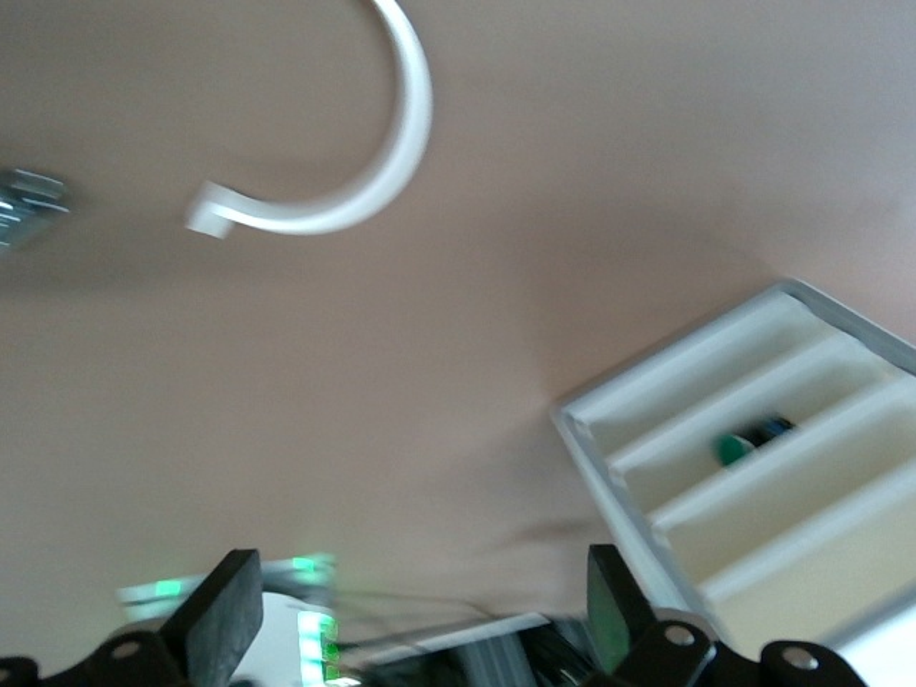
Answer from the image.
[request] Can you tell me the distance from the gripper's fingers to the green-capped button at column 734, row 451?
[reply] About 44.6 centimeters straight-line.
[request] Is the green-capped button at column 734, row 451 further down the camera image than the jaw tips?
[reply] No.
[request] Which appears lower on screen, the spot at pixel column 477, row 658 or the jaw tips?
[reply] In the 2D image, the spot at pixel column 477, row 658 appears lower than the jaw tips.
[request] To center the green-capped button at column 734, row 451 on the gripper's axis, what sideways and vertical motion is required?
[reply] The gripper should go 26.6 centimeters right and 6.5 centimeters down.
